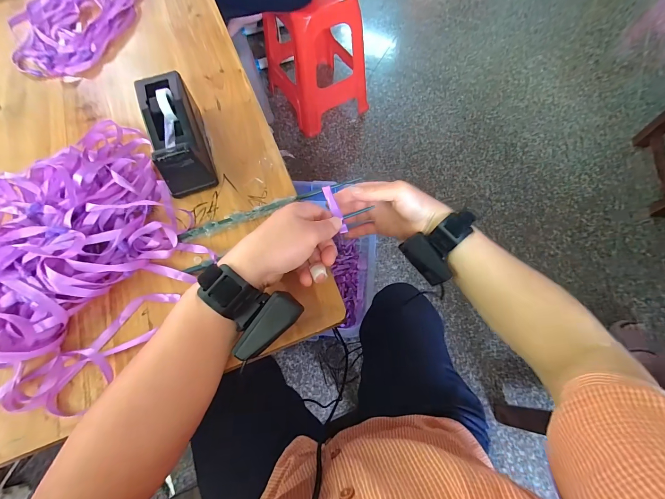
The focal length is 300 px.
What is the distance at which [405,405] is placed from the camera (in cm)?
50.3

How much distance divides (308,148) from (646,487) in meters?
1.393

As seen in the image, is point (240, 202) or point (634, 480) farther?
point (240, 202)

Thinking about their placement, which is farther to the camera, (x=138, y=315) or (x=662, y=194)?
(x=662, y=194)

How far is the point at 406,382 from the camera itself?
0.537 m

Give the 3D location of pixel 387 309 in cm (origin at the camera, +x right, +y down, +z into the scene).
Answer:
(13.0, 14.3, 70.3)

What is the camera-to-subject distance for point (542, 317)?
1.029 ft

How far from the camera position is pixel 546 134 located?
1.413 m

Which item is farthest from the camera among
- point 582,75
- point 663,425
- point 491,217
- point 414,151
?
point 582,75

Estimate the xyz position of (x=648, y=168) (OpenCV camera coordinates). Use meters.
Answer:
(1.405, -0.360, 1.317)

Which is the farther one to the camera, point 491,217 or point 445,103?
point 445,103

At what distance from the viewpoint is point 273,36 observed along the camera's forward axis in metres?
1.313

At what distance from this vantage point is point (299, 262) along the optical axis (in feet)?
0.929

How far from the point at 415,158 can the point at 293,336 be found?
4.047ft

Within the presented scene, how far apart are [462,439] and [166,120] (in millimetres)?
574

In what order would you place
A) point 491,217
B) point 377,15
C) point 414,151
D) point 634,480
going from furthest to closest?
point 377,15 > point 414,151 > point 491,217 > point 634,480

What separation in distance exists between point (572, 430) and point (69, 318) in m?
0.490

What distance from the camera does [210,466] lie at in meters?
0.443

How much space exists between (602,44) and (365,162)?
1.682 metres

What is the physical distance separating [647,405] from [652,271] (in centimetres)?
132.5

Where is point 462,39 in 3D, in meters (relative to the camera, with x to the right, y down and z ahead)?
(0.765, -1.232, 1.743)

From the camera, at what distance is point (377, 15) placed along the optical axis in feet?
6.033

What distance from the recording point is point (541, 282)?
1.070ft
